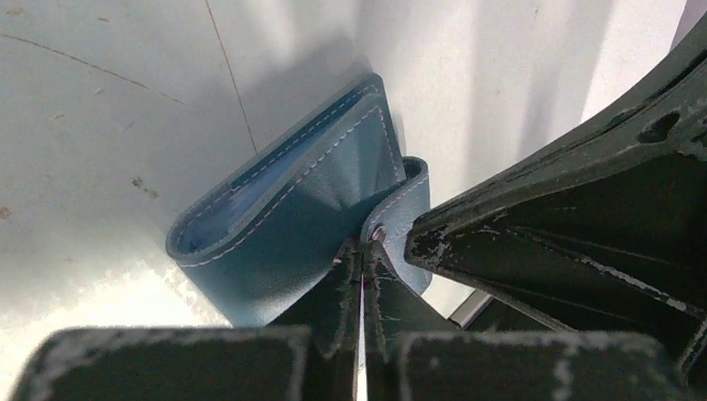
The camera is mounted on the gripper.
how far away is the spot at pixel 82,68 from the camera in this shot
It's roughly 8.8 centimetres from the lens.
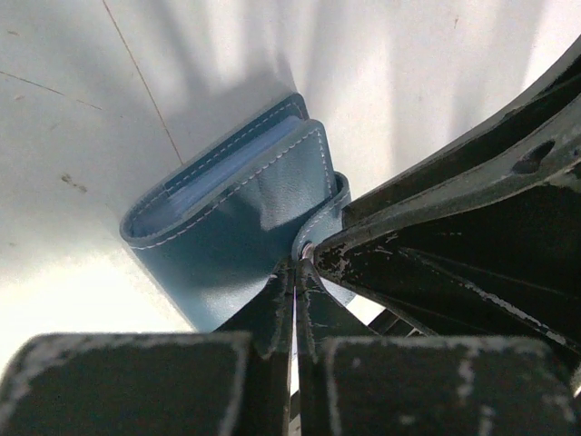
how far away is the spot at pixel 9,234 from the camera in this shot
It's roughly 10.2 centimetres from the lens.
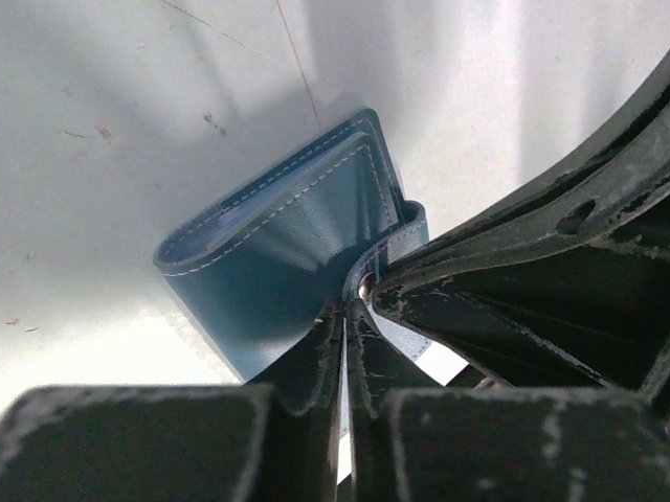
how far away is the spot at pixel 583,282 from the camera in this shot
It's roughly 10.3 centimetres from the lens.
